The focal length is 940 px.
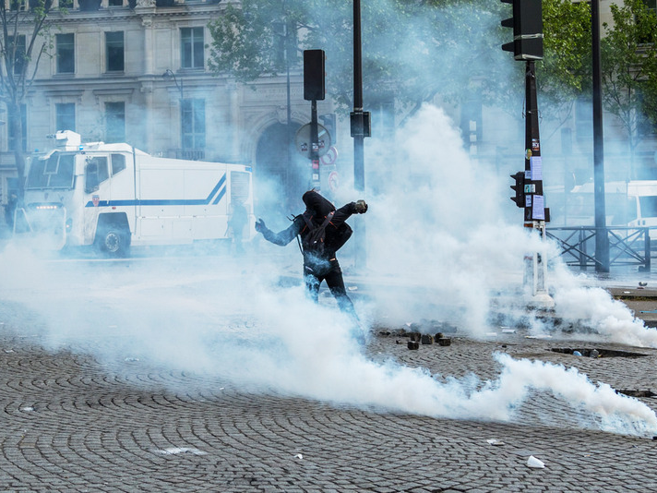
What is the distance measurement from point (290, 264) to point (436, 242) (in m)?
6.98

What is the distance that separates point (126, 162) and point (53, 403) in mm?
17893

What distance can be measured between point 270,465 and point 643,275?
48.1 feet

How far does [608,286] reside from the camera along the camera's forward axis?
1493 centimetres

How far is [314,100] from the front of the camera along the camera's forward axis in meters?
14.1

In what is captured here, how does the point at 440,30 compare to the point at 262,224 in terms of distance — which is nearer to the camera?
the point at 262,224

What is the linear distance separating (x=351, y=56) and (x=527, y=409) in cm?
1399

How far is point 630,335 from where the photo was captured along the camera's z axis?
932cm

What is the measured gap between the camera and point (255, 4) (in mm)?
14406

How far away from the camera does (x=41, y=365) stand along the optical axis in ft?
25.8

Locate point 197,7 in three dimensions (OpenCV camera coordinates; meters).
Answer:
(-1.88, -3.44, 13.58)

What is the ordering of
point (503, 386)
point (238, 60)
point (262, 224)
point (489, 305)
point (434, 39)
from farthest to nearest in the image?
point (434, 39), point (238, 60), point (489, 305), point (262, 224), point (503, 386)

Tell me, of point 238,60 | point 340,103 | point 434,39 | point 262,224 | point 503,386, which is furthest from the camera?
point 340,103

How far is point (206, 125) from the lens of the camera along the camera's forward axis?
18107 mm

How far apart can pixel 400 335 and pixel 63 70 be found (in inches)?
324

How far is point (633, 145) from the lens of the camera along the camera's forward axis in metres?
37.6

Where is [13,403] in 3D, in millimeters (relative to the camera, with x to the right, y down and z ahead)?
(-2077, 1037, 6195)

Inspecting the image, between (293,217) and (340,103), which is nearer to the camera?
(293,217)

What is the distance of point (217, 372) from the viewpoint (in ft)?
24.5

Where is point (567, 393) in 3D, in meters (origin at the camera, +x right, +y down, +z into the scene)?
(1.48, 0.91, 5.83)

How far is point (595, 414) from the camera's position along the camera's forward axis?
18.2 feet

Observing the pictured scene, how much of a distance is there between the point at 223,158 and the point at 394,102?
510 centimetres

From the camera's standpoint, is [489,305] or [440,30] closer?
[489,305]
